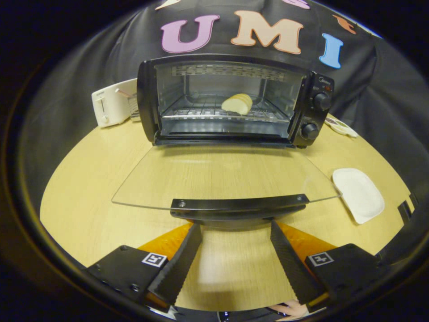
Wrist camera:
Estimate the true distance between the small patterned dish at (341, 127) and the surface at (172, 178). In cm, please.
65.0 cm
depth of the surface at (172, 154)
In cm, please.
28.1 cm
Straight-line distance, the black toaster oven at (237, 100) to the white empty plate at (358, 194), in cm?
32.3 cm
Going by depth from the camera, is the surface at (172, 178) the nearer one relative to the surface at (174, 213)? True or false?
False
